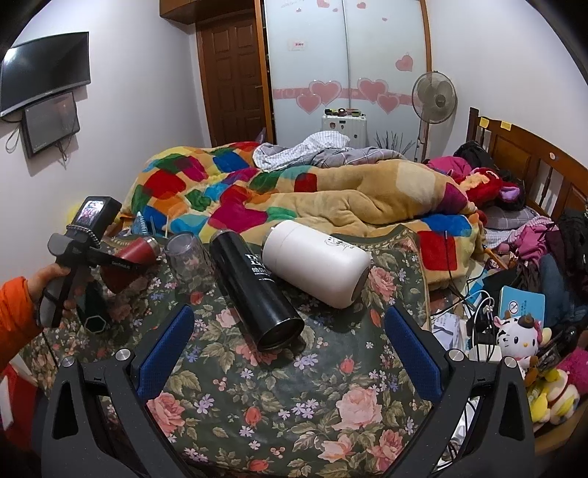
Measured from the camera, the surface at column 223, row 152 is 40.6 inches away.
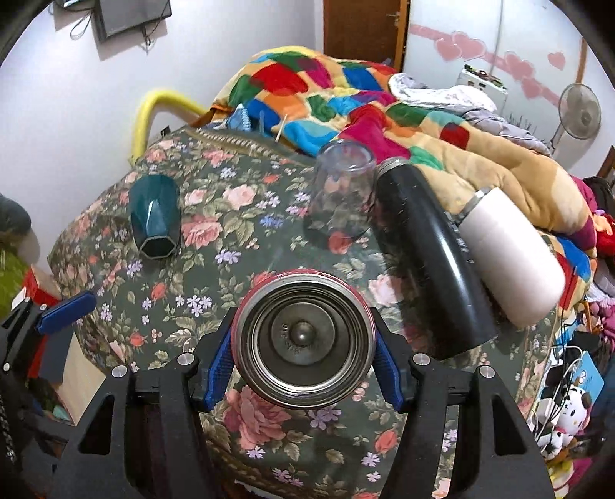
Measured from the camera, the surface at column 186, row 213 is 11.6 inches away.
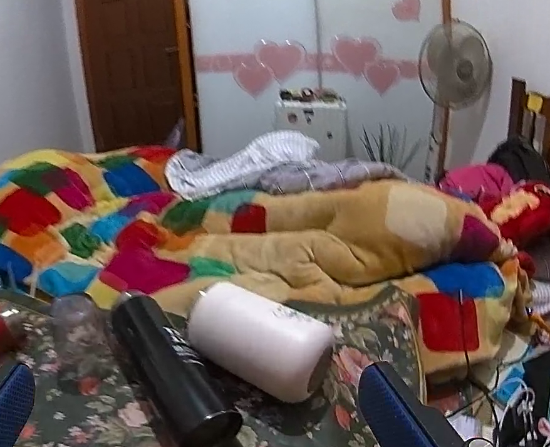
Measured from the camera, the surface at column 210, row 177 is 42.3 inches away.
